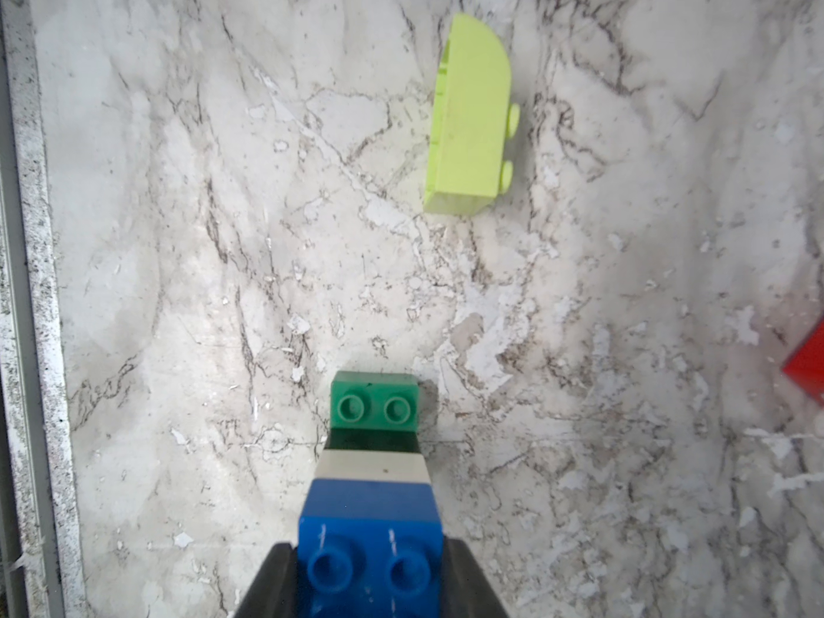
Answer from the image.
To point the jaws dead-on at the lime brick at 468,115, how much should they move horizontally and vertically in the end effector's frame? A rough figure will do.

right 3 cm, then up 9 cm

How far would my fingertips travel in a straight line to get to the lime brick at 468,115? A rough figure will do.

roughly 12 cm

